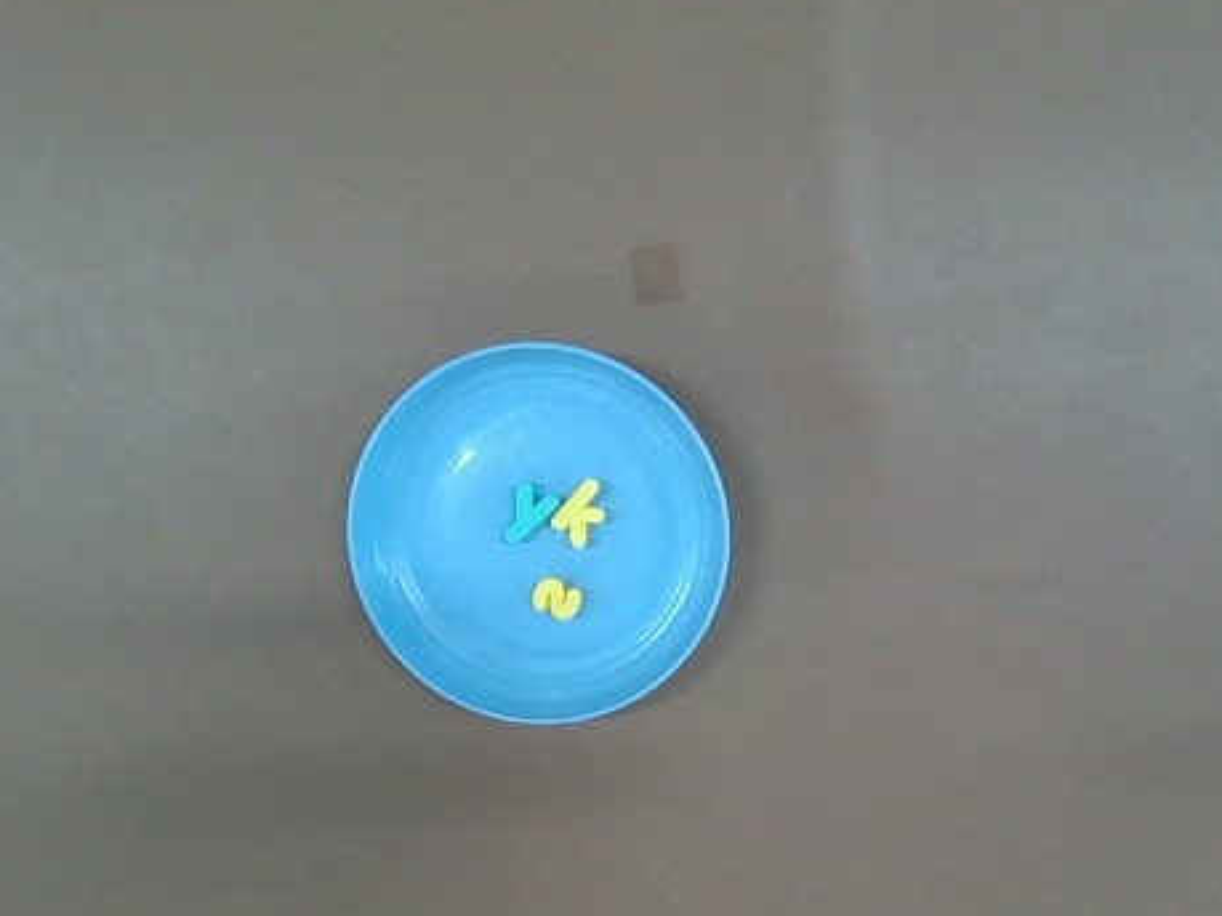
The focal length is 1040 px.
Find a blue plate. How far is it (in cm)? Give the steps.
Position in the image: (453, 555)
Endpoints: (350, 533), (728, 533)
Size in pixels = 728 - 350 = 378 px
Real size: about 19.5 cm
Depth = focal length * real size / size in pixels = 1040 * 19.5 / 378 = 53.7 cm
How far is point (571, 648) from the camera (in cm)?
55.9
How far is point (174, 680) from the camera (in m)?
0.570
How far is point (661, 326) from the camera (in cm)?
53.7
